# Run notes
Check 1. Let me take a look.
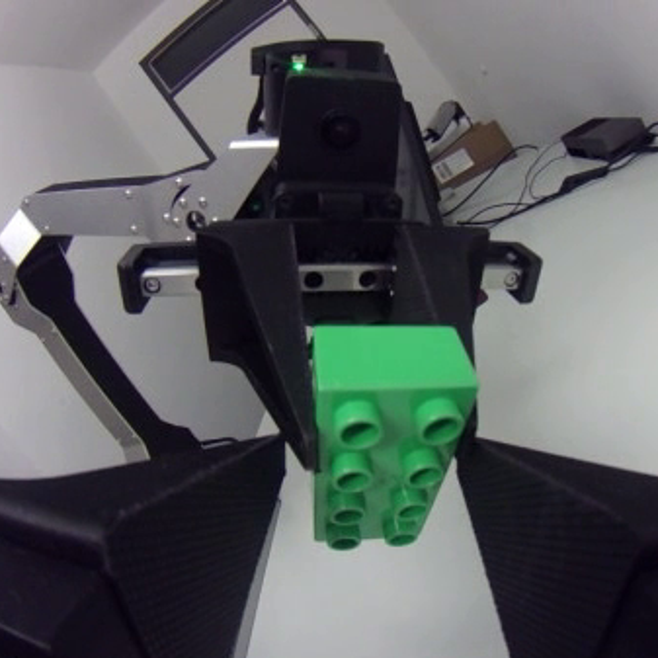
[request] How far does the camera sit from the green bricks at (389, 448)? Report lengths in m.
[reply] 0.090
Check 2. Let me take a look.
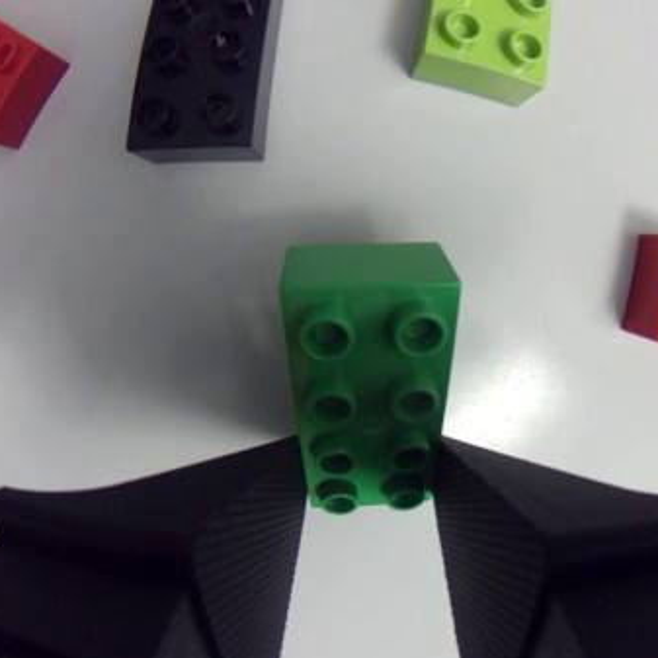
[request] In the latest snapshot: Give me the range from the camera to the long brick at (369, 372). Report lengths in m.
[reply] 0.082
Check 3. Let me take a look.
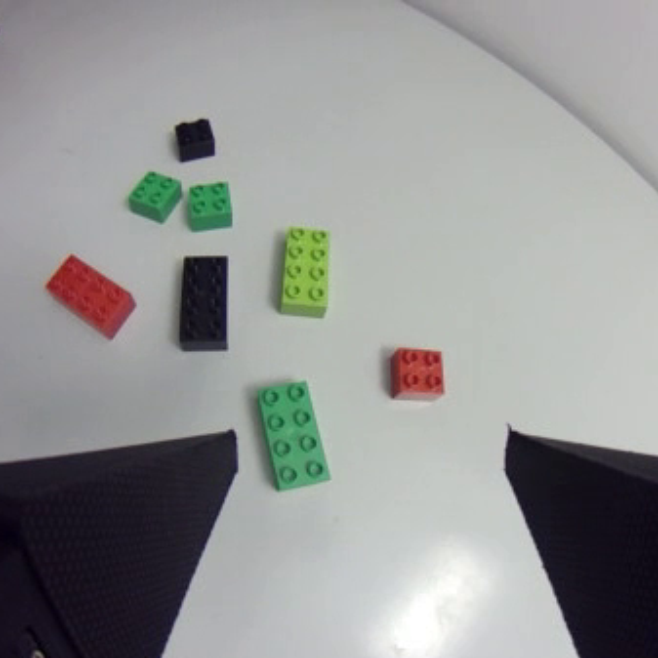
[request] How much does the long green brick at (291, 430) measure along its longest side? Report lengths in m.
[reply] 0.064
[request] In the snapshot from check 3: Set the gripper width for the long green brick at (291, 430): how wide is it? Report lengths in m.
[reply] 0.033
